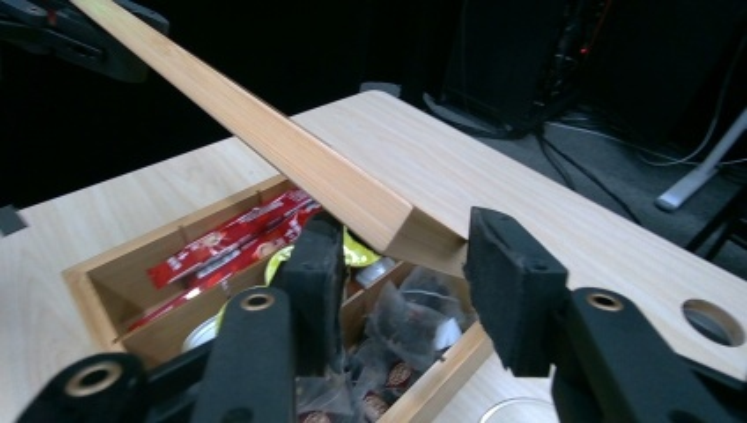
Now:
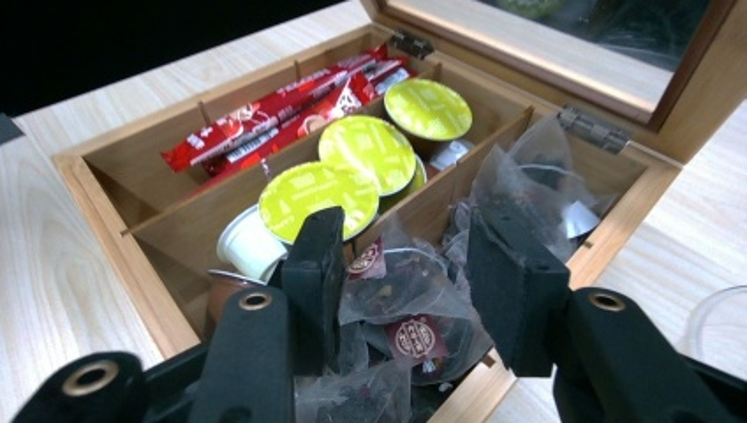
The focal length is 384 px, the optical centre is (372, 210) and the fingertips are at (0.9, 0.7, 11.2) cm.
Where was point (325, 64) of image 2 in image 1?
[281, 192]
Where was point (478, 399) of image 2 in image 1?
out of view
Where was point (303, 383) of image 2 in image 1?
out of view
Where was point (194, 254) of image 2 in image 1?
[165, 351]
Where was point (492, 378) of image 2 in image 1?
out of view
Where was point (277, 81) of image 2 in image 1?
[242, 208]
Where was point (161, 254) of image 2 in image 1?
[140, 353]
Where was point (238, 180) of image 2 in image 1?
[204, 297]
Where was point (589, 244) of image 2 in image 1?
[443, 358]
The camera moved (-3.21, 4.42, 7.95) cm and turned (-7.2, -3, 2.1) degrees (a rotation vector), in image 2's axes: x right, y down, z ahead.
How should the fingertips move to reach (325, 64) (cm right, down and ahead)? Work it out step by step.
Match in image 1: (281, 192)
Lens distortion: small
Without the rotation = (281, 192) rotated by (7.2, 3, -2.1) degrees = (299, 147)
Parallax in y = 147 - 64 = 83 px
Pixels from centre = 147 - 210 = -63 px
Depth = (focal length · move down - pixels from centre · move ahead) / parallax = (384 · 4.42 - (-63) · 7.95) / 83 = (1697.28 - (-500.85)) / 83 = 2198.13 / 83 = 26.5 cm
Right of the camera = (x - centre x) · depth / focal length = (325 - 372) · 26.5 / 384 = -3.2 cm
Down from the camera = (y - centre y) · depth / focal length = (64 - 210) · 26.5 / 384 = -10.1 cm
From the fingertips = (right, down, depth) - fingertips = (-3.2, -10.1, 26.5) - (0.9, 0.7, 11.2) = (-4.1, -10.8, 15.3) cm
Would the fingertips close on that exact spot? no
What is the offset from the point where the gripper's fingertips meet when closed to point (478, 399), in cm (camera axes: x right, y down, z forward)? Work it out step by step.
Match in image 1: out of view, so can't triangulate
Estimated depth ≈ 12.0 cm
Right of the camera = (x - centre x) · depth / focal length = (478 - 372) · 12.0 / 384 = 3.3 cm
Down from the camera = (y - centre y) · depth / focal length = (399 - 210) · 12.0 / 384 = 5.9 cm
From the fingertips = (right, down, depth) - fingertips = (3.3, 5.9, 12.0) - (0.9, 0.7, 11.2) = (2.4, 5.2, 0.8) cm
Would the fingertips close on that exact spot? no
